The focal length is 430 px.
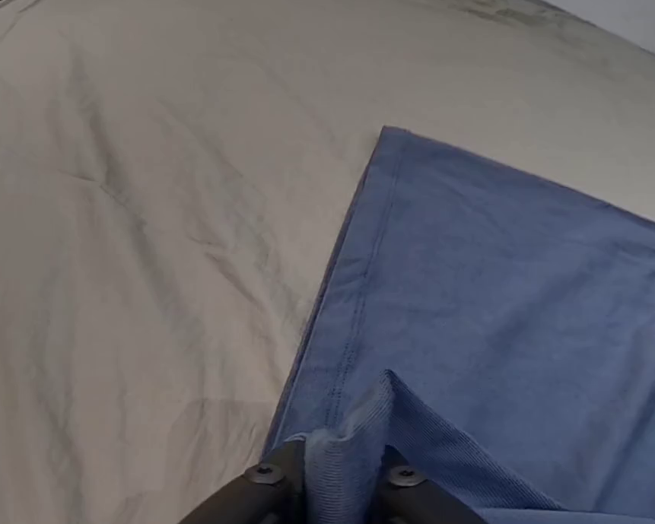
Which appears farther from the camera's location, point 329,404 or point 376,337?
point 376,337

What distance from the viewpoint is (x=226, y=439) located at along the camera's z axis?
154mm

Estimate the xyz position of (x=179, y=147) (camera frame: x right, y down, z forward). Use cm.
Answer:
(-9.9, -7.6, 27.2)

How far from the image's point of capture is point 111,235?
21.5 cm

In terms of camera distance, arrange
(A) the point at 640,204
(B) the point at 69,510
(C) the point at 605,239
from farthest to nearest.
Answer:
1. (A) the point at 640,204
2. (C) the point at 605,239
3. (B) the point at 69,510

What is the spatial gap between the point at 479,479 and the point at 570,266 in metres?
0.16

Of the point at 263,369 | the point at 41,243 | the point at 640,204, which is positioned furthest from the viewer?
the point at 640,204

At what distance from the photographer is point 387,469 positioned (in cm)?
8.8

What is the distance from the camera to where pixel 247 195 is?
24.7cm

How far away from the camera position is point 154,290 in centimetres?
19.5

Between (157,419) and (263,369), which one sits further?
(263,369)

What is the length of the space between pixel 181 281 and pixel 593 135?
415mm

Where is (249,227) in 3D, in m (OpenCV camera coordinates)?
(-0.042, -0.019, 0.231)

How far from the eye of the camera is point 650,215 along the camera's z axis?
300mm

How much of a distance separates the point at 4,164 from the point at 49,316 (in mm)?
148

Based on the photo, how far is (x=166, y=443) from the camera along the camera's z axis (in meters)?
0.15

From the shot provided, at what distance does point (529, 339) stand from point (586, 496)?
0.09 metres

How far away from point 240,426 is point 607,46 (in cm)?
100.3

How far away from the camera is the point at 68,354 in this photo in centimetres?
16.7

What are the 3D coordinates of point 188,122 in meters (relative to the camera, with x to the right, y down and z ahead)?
(-0.102, -0.101, 0.294)

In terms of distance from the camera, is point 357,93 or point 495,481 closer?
point 495,481

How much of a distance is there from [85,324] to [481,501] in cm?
18.1

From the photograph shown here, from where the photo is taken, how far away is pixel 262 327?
190mm
